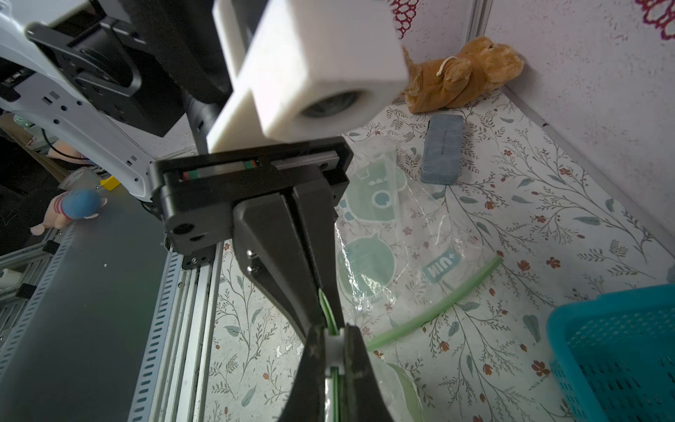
the grey rectangular block breadth:
7.1 centimeters
Distance (the white plastic slider @ (334, 349), the grey rectangular block @ (442, 149)):
47.1 centimeters
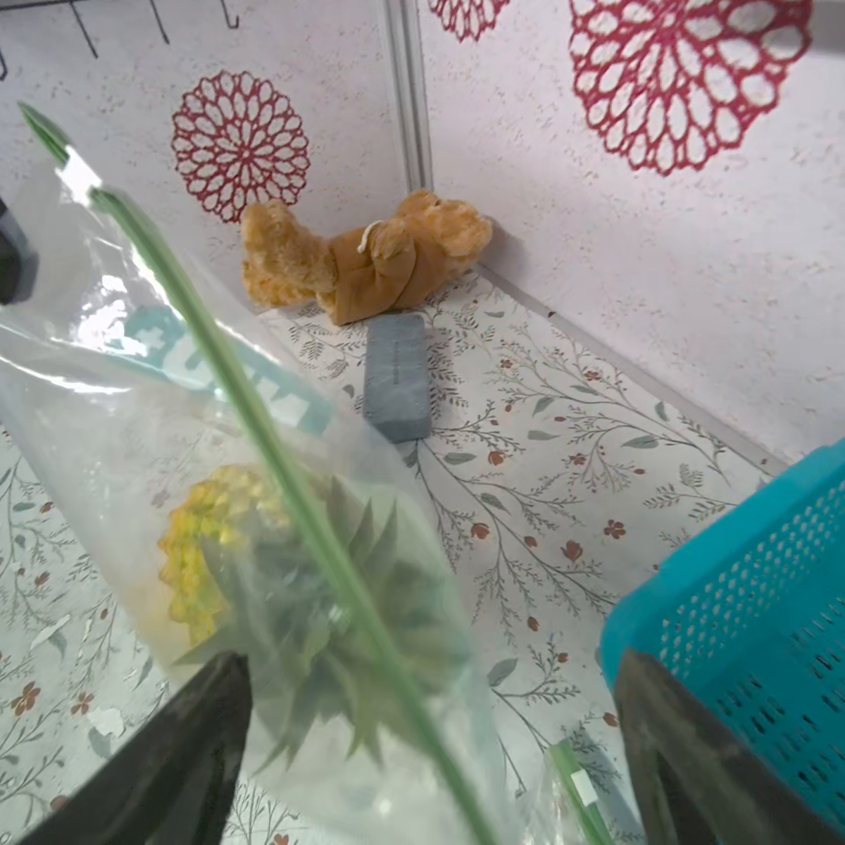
the grey block breadth:
6.9 centimeters
Distance (the grey block @ (396, 377), the plush toy @ (362, 255)):
15.3 centimeters
